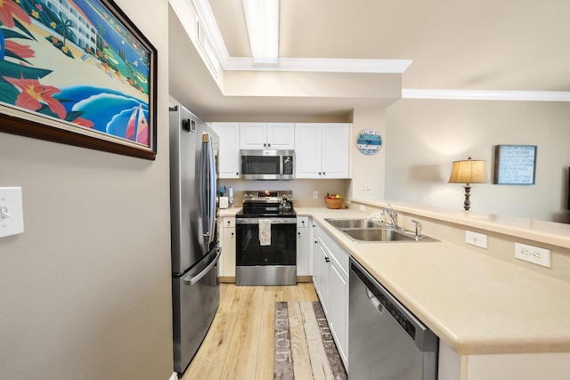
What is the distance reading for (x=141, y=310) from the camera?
42.6 inches

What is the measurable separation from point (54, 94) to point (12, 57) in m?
0.11

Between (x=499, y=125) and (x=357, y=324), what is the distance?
173 inches

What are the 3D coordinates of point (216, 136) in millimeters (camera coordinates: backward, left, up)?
(-2115, 655, 514)

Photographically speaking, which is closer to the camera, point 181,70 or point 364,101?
point 181,70

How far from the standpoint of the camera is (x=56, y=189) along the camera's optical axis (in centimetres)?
68

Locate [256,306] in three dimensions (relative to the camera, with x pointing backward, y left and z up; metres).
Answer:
(-2.34, 0.30, -1.24)

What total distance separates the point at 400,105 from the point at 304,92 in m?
1.94

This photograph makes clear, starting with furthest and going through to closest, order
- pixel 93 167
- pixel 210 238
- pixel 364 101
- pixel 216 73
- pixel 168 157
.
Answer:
pixel 364 101 > pixel 216 73 > pixel 210 238 > pixel 168 157 > pixel 93 167

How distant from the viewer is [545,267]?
37.4 inches

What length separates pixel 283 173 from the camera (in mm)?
3109

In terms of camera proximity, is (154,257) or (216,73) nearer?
(154,257)

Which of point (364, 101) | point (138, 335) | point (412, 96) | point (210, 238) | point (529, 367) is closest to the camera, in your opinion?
point (529, 367)

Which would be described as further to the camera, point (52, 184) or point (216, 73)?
point (216, 73)

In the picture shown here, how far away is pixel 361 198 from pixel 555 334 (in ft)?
8.42

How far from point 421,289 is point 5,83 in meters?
1.35

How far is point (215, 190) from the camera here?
74.5 inches

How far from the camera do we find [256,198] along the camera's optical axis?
3.43 metres

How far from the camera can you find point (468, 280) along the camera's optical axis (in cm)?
89

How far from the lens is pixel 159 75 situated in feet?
4.03

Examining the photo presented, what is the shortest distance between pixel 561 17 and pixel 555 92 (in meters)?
2.58

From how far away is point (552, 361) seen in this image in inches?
23.0

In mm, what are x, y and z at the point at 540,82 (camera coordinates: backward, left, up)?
(-3232, -3748, 1583)
